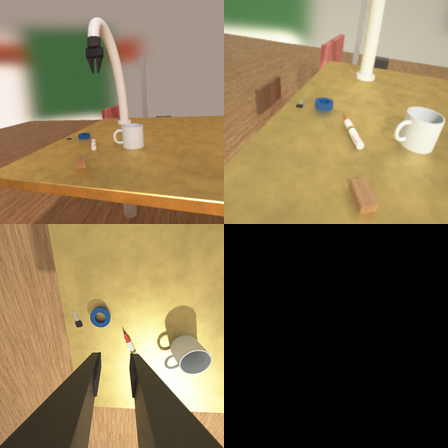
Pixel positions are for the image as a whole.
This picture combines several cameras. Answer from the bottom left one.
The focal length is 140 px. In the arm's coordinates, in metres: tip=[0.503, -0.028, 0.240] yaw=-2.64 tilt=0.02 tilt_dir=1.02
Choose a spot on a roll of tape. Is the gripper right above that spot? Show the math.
Roll of tape: pixel (97, 321)
Spot straight below the gripper: (119, 288)
Gap right in the picture: about -0.061 m
Gap up in the picture: about -0.095 m
Picture right, in the arm's axes = (cos(yaw), sin(yaw)) = (cos(-2.64), sin(-2.64)) = (-0.877, -0.481)
Picture up, in the arm's axes = (-sin(yaw), cos(yaw)) = (0.481, -0.877)
Move = gap right * picture right + gap up * picture up = -0.061 * (-0.877, -0.481) + (-0.095) * (0.481, -0.877) = (0.008, 0.113) m
Target = tip + move = (0.503, -0.028) + (0.008, 0.113) = (0.511, 0.085) m
Length of the move = sqrt(0.008^2 + 0.113^2) = 0.113 m
Lined up (within 0.02 m)? 0.113 >= 0.02, so no
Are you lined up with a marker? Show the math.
Marker: pixel (129, 344)
Spot straight below the gripper: (119, 288)
Gap right in the picture: about 0.038 m
Gap up in the picture: about -0.167 m
Picture right, in the arm's axes = (cos(yaw), sin(yaw)) = (cos(-2.64), sin(-2.64)) = (-0.877, -0.481)
Picture up, in the arm's axes = (-sin(yaw), cos(yaw)) = (0.481, -0.877)
Move = gap right * picture right + gap up * picture up = 0.038 * (-0.877, -0.481) + (-0.167) * (0.481, -0.877) = (-0.114, 0.128) m
Target = tip + move = (0.503, -0.028) + (-0.114, 0.128) = (0.389, 0.100) m
Length of the move = sqrt((-0.114)^2 + 0.128^2) = 0.171 m
Lined up (within 0.02 m)? 0.171 >= 0.02, so no
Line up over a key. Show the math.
Key: pixel (77, 321)
Spot straight below the gripper: (119, 288)
Gap right in the picture: about -0.125 m
Gap up in the picture: about -0.101 m
Picture right, in the arm's axes = (cos(yaw), sin(yaw)) = (cos(-2.64), sin(-2.64)) = (-0.877, -0.481)
Picture up, in the arm's axes = (-sin(yaw), cos(yaw)) = (0.481, -0.877)
Move = gap right * picture right + gap up * picture up = -0.125 * (-0.877, -0.481) + (-0.101) * (0.481, -0.877) = (0.061, 0.149) m
Target = tip + move = (0.503, -0.028) + (0.061, 0.149) = (0.564, 0.121) m
Length of the move = sqrt(0.061^2 + 0.149^2) = 0.161 m
Already lined up (within 0.02 m)? 0.161 >= 0.02, so no
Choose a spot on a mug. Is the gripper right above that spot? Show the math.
Mug: pixel (191, 360)
Spot straight below the gripper: (119, 288)
Gap right in the picture: about 0.237 m
Gap up in the picture: about -0.211 m
Picture right, in the arm's axes = (cos(yaw), sin(yaw)) = (cos(-2.64), sin(-2.64)) = (-0.877, -0.481)
Picture up, in the arm's axes = (-sin(yaw), cos(yaw)) = (0.481, -0.877)
Move = gap right * picture right + gap up * picture up = 0.237 * (-0.877, -0.481) + (-0.211) * (0.481, -0.877) = (-0.309, 0.071) m
Target = tip + move = (0.503, -0.028) + (-0.309, 0.071) = (0.194, 0.043) m
Length of the move = sqrt((-0.309)^2 + 0.071^2) = 0.317 m
Lined up (within 0.02 m)? 0.317 >= 0.02, so no
